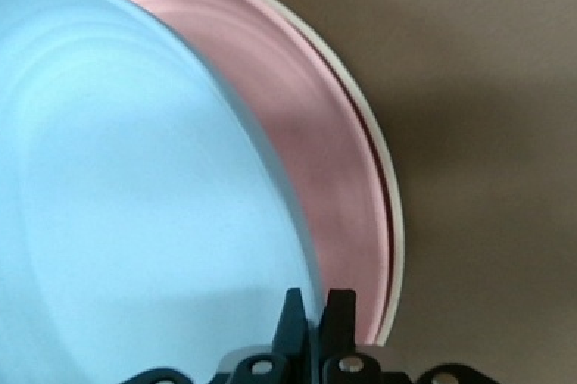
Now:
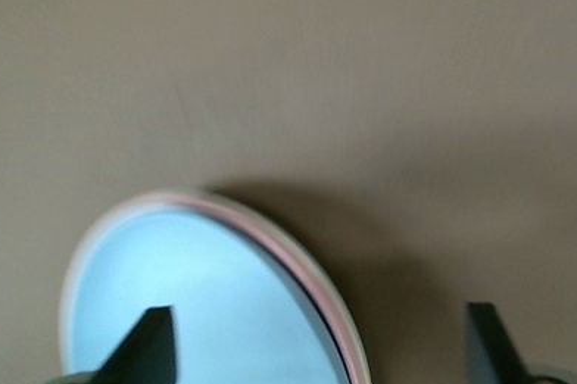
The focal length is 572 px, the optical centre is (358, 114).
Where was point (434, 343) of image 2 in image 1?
[505, 173]
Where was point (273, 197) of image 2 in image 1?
out of view
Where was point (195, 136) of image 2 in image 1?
out of view
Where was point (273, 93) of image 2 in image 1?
out of view
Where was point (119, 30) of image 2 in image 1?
out of view
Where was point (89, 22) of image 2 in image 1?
out of view
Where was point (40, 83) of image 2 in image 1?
out of view
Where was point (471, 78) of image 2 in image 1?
out of view
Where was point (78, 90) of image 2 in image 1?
out of view
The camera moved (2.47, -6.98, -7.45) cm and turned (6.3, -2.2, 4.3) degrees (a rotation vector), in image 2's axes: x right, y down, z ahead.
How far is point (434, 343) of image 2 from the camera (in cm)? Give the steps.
Match in image 1: (505, 173)
Lens distortion: small
Without the rotation = (505, 173) rotated by (-6.3, 2.2, -4.3) degrees = (538, 226)
Shift in y = 226 - 343 = -117 px
Pixels from centre = 226 - 114 = 112 px
Depth = (focal length * move down - pixels from centre * move ahead) / shift = (572 * (-6.98) - 112 * (-7.45)) / (-117) = (-3992.56 - (-834.4)) / (-117) = -3158.16 / (-117) = 27.0 cm
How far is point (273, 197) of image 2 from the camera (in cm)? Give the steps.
Match in image 1: out of view, so can't triangulate
Estimated depth ≈ 29.9 cm
